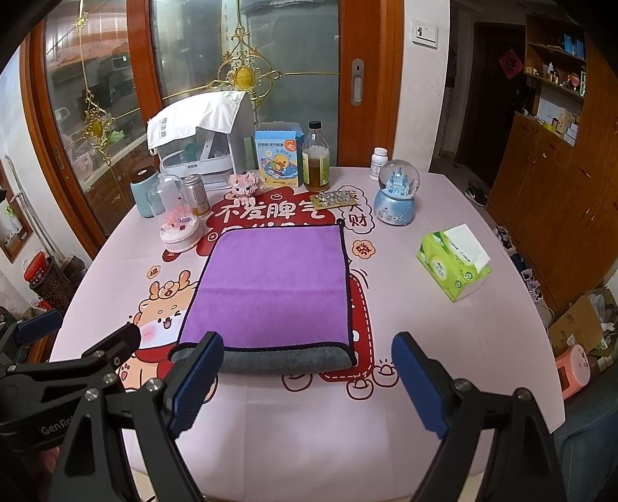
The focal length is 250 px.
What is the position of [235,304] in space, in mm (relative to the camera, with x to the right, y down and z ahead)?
(-131, 94, 410)

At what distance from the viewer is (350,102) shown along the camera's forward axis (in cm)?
67.3

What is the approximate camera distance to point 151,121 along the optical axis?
1.765ft

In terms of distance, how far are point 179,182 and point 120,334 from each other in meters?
0.446

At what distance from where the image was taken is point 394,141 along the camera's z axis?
29.33 inches

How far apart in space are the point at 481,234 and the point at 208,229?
2.402 feet

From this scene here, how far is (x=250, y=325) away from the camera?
37.9cm

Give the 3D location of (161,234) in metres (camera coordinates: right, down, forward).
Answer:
(-0.346, -0.045, 0.498)

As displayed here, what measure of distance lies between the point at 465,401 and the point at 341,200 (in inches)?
23.68

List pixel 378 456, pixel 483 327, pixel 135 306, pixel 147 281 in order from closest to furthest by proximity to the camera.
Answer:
pixel 378 456
pixel 483 327
pixel 135 306
pixel 147 281

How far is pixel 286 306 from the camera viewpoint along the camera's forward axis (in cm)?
40.8

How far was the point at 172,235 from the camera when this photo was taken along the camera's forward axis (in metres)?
0.494

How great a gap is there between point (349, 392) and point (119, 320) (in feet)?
1.532

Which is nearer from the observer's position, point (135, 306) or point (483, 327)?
point (483, 327)

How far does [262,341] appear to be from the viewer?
359 mm

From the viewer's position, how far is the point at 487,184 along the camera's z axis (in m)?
2.334

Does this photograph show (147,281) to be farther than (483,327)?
Yes

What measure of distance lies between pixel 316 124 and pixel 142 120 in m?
0.708

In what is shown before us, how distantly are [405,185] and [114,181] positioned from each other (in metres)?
1.199

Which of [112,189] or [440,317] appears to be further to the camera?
[112,189]

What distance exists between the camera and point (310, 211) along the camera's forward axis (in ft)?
2.010

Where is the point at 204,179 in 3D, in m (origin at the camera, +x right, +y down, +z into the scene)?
(-0.324, -0.228, 0.687)

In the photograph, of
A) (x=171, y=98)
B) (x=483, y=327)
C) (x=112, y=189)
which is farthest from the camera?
(x=112, y=189)
